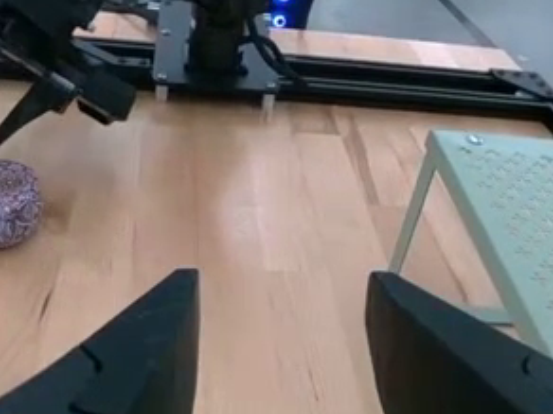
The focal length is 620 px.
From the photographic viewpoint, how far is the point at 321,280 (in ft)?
1.45

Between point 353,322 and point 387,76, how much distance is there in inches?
14.34

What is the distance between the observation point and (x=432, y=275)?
18.34 inches

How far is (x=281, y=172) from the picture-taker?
0.54 metres

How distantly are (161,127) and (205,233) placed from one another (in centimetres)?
15.1

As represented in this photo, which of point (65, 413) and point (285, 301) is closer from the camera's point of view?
point (65, 413)

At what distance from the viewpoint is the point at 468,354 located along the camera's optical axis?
75mm

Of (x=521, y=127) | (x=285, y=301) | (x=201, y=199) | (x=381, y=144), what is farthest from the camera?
(x=521, y=127)

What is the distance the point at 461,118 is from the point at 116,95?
1.262 feet

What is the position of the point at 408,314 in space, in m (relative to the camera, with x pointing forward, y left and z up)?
(0.088, -0.018, -0.015)

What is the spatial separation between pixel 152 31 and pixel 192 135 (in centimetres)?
20.7

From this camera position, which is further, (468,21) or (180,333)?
(468,21)

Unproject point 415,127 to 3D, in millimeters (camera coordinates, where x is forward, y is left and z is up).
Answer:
(643, -142, 83)

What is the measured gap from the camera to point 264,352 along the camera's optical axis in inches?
15.07

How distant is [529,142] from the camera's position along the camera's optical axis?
36.4 cm

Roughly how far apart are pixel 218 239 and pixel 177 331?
378 mm

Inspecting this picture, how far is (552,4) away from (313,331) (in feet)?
13.11

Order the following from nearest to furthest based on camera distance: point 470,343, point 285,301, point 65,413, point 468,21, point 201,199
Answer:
point 65,413 < point 470,343 < point 285,301 < point 201,199 < point 468,21

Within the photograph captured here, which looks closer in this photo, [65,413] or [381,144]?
[65,413]

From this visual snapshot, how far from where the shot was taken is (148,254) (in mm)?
432

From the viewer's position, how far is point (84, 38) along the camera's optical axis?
2.087ft

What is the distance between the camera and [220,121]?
1.927ft

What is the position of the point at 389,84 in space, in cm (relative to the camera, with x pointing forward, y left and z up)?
(68.3, -12.2, 13.6)
